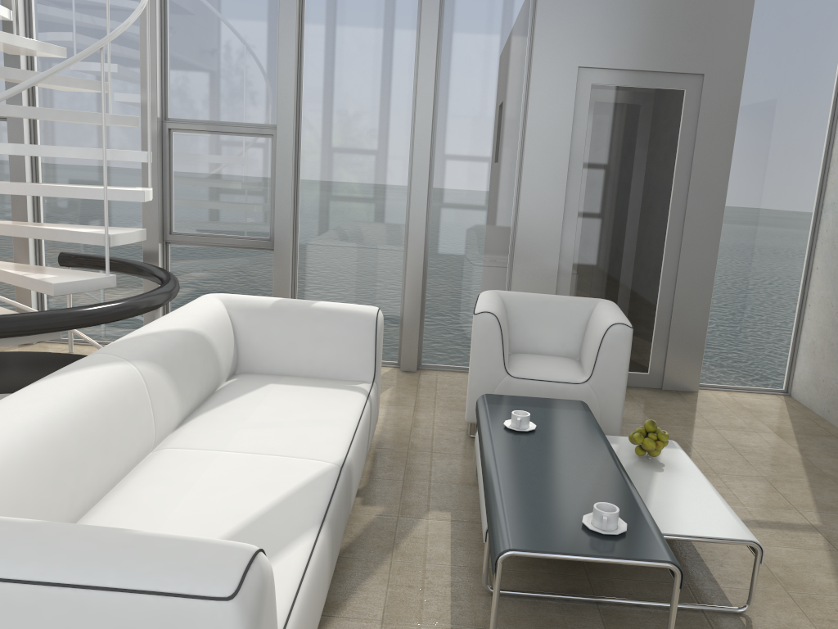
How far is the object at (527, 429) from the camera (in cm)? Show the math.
Edge pixels: (503, 424), (536, 427)
Physical size ≈ 13.6 cm
Size in the image = sqrt((536 - 503)^2 + (427 - 424)^2) = 33 px
Focal length ≈ 730 px
Distance from the camera = focal length * physical size / size in the image = 730 * 13.6 / 33 = 300.8 cm
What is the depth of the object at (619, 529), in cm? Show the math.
Edge pixels: (581, 521), (627, 528)
Physical size ≈ 13.8 cm
Size in the image = sqrt((627 - 581)^2 + (528 - 521)^2) = 47 px
Distance from the camera = focal length * physical size / size in the image = 730 * 13.8 / 47 = 214.3 cm
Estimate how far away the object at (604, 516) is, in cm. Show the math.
Edge pixels: (606, 502), (606, 531)
Physical size ≈ 8.7 cm
Size in the image = 531 - 502 = 29 px
Distance from the camera = focal length * physical size / size in the image = 730 * 8.7 / 29 = 219.0 cm
